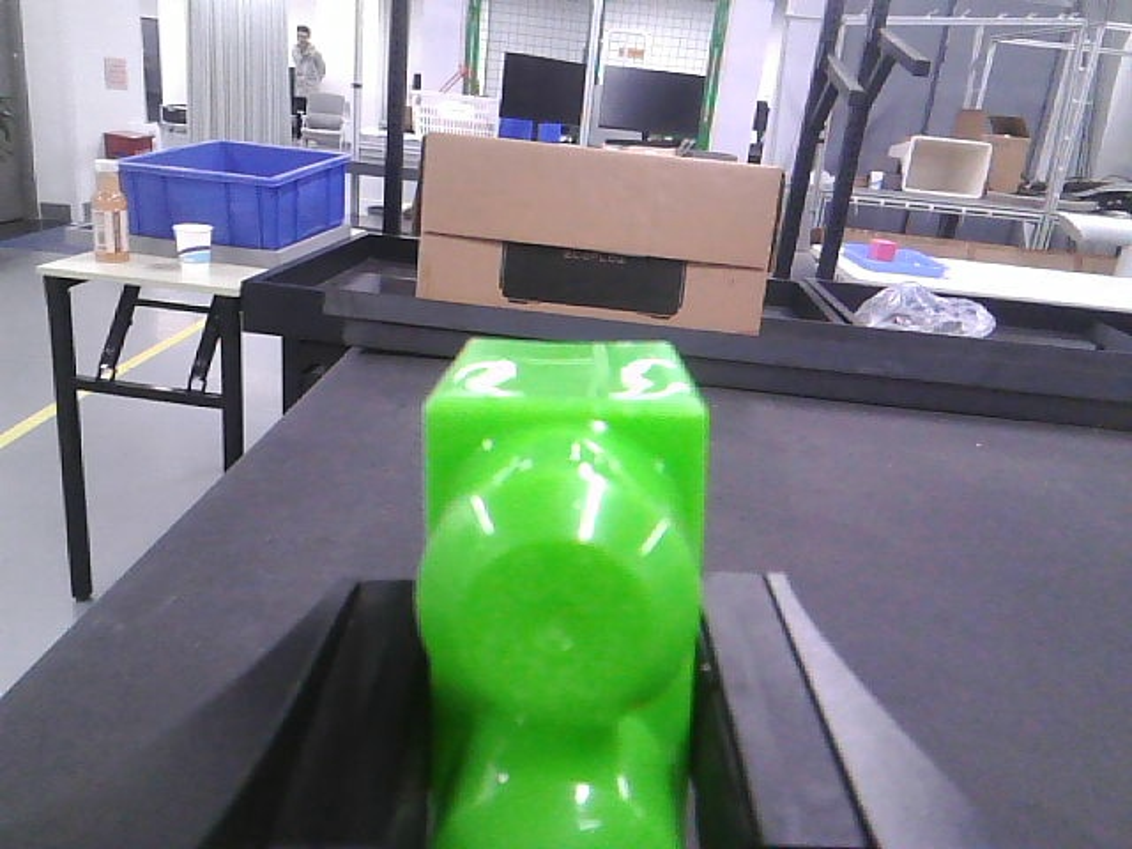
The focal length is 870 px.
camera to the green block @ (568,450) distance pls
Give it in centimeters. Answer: I'd estimate 9.3 centimeters.
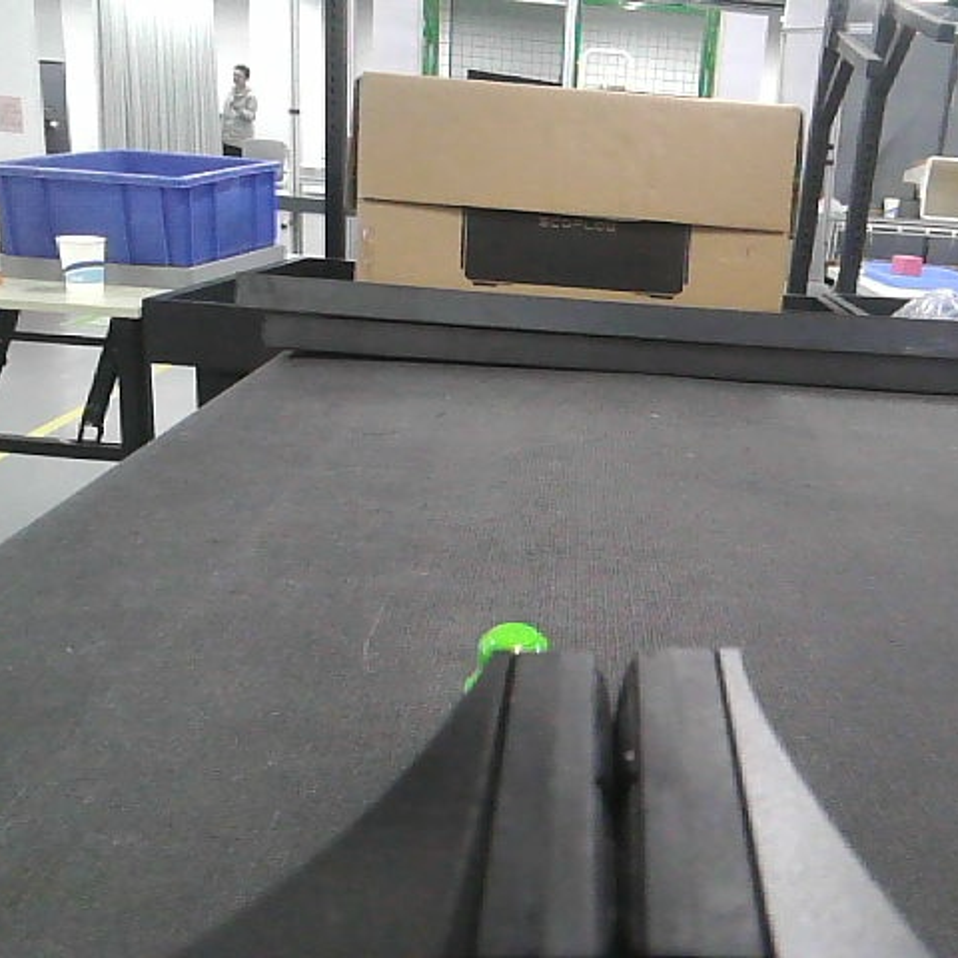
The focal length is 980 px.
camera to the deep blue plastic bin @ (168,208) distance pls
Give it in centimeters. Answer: I'd estimate 151.6 centimeters.
